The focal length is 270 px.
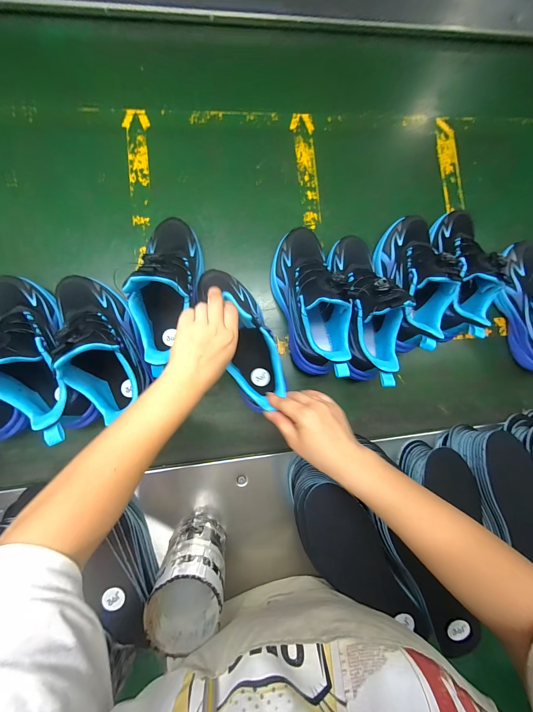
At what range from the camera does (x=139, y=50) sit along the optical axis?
0.526m

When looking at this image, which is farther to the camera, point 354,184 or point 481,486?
point 354,184

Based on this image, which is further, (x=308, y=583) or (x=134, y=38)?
(x=134, y=38)

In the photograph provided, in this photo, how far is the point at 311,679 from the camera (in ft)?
0.603

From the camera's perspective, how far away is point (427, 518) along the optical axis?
0.799 feet

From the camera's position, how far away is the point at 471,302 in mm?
463

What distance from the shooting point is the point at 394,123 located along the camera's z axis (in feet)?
1.785

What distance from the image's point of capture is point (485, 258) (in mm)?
410

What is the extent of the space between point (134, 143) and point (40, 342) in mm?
385

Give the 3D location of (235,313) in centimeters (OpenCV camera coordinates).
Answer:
(-3.6, -4.9, 31.6)

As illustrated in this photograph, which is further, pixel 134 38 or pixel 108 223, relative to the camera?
pixel 134 38

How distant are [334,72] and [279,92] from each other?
0.128 meters

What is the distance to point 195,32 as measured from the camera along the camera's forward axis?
534mm

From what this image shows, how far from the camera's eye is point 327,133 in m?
0.526

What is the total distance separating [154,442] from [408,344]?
1.290 feet

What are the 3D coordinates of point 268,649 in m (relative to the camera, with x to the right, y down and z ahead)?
(0.001, 0.209, 0.192)

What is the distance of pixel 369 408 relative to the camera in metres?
0.489

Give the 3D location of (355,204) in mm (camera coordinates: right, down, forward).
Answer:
(169, -288, 522)

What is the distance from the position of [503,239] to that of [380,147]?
1.039 ft

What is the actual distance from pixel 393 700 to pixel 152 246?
1.714ft

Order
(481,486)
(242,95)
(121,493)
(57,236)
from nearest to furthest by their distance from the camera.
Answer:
(121,493) < (481,486) < (57,236) < (242,95)

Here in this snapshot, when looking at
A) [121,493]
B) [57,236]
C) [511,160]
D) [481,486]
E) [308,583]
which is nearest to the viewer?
[121,493]

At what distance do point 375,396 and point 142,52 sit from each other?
0.791 m
